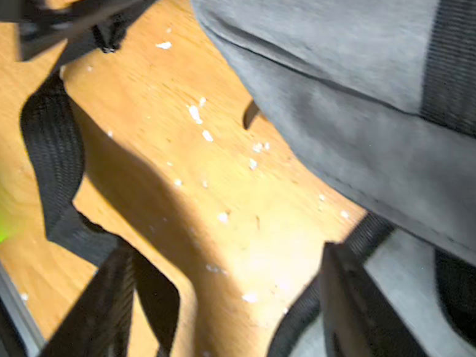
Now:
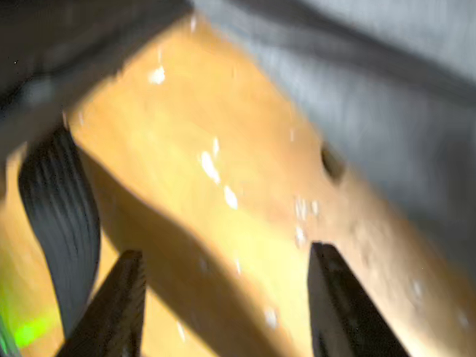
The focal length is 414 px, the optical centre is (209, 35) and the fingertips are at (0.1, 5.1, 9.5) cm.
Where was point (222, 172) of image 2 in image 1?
[204, 118]
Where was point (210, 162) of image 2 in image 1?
[196, 111]
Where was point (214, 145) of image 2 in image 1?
[201, 100]
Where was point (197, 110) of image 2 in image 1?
[191, 74]
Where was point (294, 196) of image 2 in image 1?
[253, 139]
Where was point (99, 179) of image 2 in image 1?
[85, 124]
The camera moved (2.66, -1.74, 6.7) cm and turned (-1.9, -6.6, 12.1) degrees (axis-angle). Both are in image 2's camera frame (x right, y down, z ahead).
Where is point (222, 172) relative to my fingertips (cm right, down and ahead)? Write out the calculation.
Same point in image 1: (204, 118)
Lens distortion: small
Corrected for the turn = (204, 118) rotated by (1.9, 6.6, -12.1) degrees = (268, 99)
Shift in y = 99 - 172 = -73 px
Pixels from centre = 99 - 35 = 64 px
Depth = (focal length · move down - pixels from centre · move ahead) / shift = (414 · (-1.74) - 64 · 6.7) / (-73) = (-720.36 - 428.8) / (-73) = -1149.16 / (-73) = 15.7 cm
Right of the camera ≈ 0.5 cm
Down from the camera ≈ 4.9 cm
From the fingertips = (right, down, depth) - fingertips = (0.5, 4.9, 15.7) - (0.1, 5.1, 9.5) = (0.4, -0.2, 6.2) cm
Is that point where the fingertips would close? no
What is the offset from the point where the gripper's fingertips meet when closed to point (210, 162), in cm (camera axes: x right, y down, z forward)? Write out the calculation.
Same point in image 1: (196, 111)
Lens distortion: small
Corrected for the turn = (196, 111) rotated by (1.9, 6.6, -12.1) degrees = (258, 93)
Shift in y = 93 - 162 = -69 px
Pixels from centre = 93 - 35 = 58 px
Depth = (focal length · move down - pixels from centre · move ahead) / shift = (414 · (-1.74) - 58 · 6.7) / (-69) = (-720.36 - 388.6) / (-69) = -1108.96 / (-69) = 16.1 cm
Right of the camera ≈ 0.0 cm
Down from the camera ≈ 4.6 cm
From the fingertips = (right, down, depth) - fingertips = (0.0, 4.6, 16.1) - (0.1, 5.1, 9.5) = (-0.1, -0.5, 6.6) cm
Is that point where the fingertips would close? no
